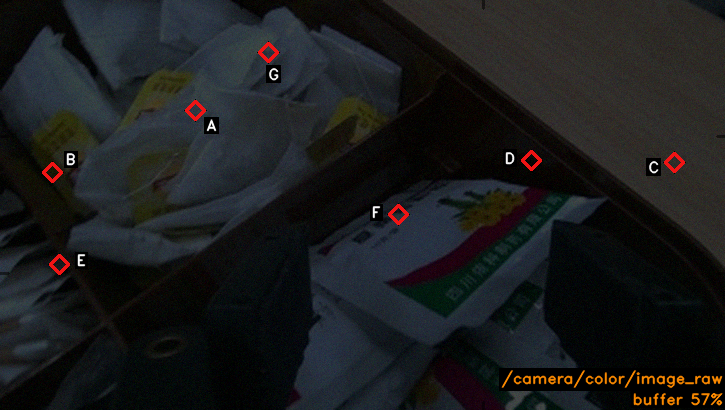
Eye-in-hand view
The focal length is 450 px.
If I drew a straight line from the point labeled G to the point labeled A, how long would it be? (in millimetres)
34

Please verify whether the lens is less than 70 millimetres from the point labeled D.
No.

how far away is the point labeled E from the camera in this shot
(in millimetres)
154

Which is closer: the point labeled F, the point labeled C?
point labeled F

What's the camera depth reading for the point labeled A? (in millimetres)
149

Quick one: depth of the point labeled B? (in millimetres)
171

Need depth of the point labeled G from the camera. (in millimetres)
162

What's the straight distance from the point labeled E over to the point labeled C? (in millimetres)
254

